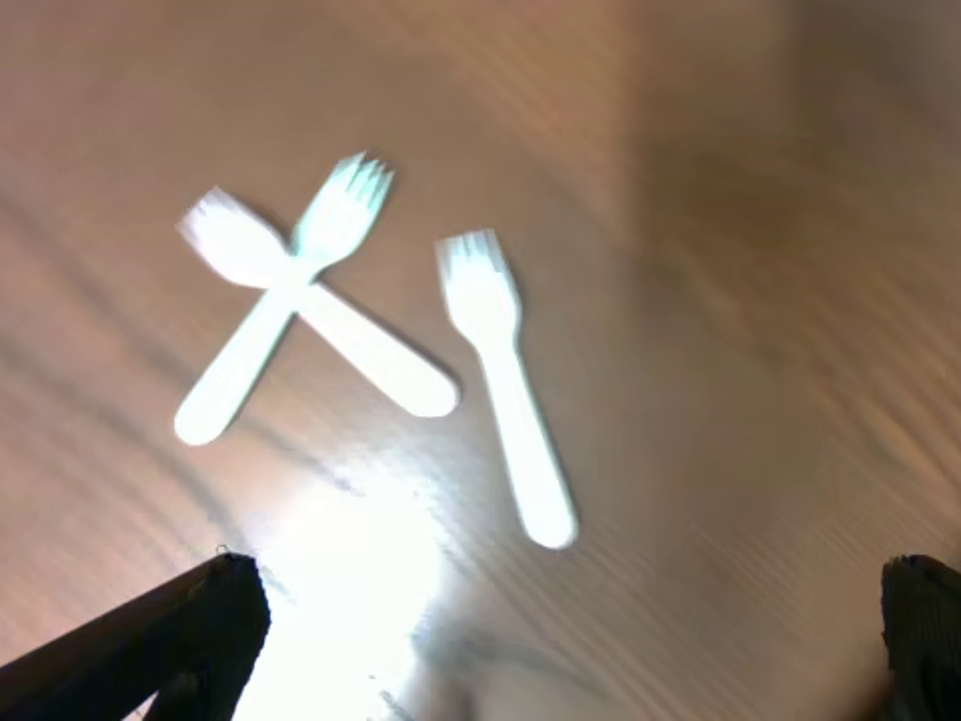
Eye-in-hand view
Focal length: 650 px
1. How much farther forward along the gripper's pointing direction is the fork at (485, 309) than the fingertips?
Roughly 22.5 centimetres.
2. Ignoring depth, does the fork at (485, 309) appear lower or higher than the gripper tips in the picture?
Higher.
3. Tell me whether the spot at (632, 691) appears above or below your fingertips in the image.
Below.
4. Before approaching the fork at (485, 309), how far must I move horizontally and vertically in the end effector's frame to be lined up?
Left 3.8 centimetres / down 4.5 centimetres.
